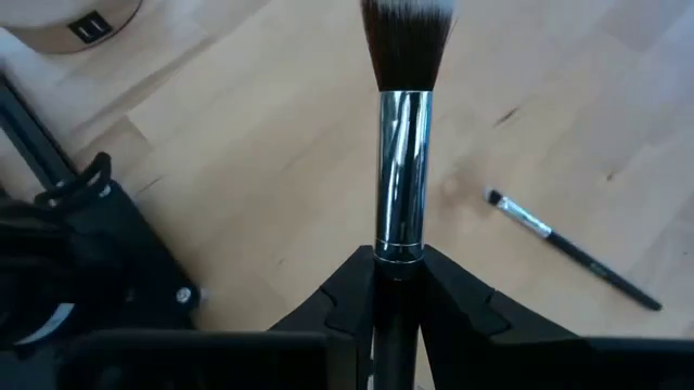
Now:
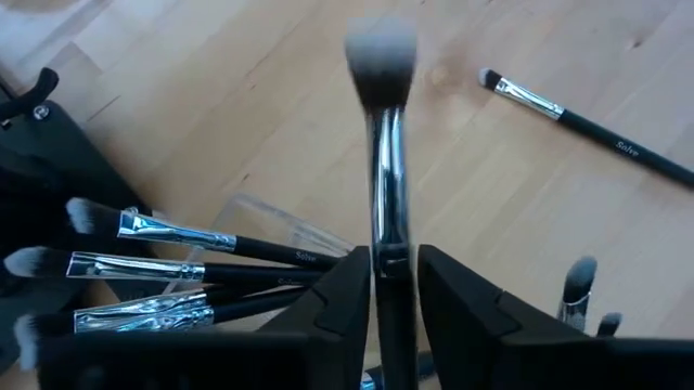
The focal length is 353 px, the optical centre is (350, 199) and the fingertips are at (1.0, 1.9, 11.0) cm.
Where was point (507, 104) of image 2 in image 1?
[506, 219]
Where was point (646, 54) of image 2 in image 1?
[618, 187]
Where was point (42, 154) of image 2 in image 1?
[106, 229]
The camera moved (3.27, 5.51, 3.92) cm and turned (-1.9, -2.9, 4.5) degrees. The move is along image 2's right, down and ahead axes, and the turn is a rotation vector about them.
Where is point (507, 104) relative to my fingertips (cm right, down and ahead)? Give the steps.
In image 1: (506, 219)
Lens distortion: small
Corrected for the turn = (506, 219) rotated by (1.9, 2.9, -4.5) degrees = (528, 194)
Parallax in y = 194 - 104 = 90 px
Pixels from centre = 194 - 199 = -5 px
Depth = (focal length · move down - pixels from centre · move ahead) / parallax = (353 · 5.51 - (-5) · 3.92) / 90 = (1945.03 - (-19.6)) / 90 = 1964.63 / 90 = 21.8 cm
Right of the camera = (x - centre x) · depth / focal length = (507 - 350) · 21.8 / 353 = 9.7 cm
Down from the camera = (y - centre y) · depth / focal length = (104 - 199) · 21.8 / 353 = -5.9 cm
From the fingertips = (right, down, depth) - fingertips = (9.7, -5.9, 21.8) - (1.0, 1.9, 11.0) = (8.7, -7.8, 10.8) cm
If I closed now, would that point be between the fingertips? no
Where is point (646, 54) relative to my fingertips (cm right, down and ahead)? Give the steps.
In image 1: (618, 187)
Lens distortion: small
Corrected for the turn = (618, 187) rotated by (1.9, 2.9, -4.5) degrees = (646, 152)
Parallax in y = 152 - 54 = 98 px
Pixels from centre = 152 - 199 = -47 px
Depth = (focal length · move down - pixels from centre · move ahead) / parallax = (353 · 5.51 - (-47) · 3.92) / 98 = (1945.03 - (-184.24)) / 98 = 2129.27 / 98 = 21.7 cm
Right of the camera ≈ 18.5 cm
Down from the camera ≈ -9.0 cm
From the fingertips = (right, down, depth) - fingertips = (18.5, -9.0, 21.7) - (1.0, 1.9, 11.0) = (17.5, -10.9, 10.7) cm
If I closed now, would that point be between the fingertips? no
